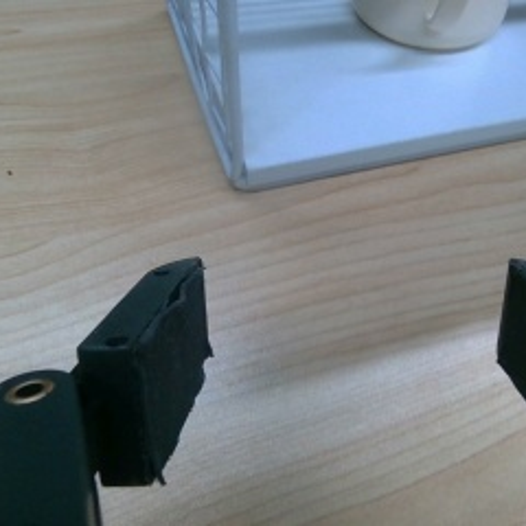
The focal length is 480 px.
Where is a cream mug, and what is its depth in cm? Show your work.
Position in the image: (430, 25)
Opposite edges: (369, 25), (498, 25)
Size in the image = 498 - 369 = 129 px
Physical size ~ 6.7 cm
Distance = focal length * physical size / size in the image = 480 * 6.7 / 129 = 24.9 cm
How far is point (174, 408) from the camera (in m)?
0.081
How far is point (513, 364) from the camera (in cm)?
9.6
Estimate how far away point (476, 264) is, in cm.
18.9
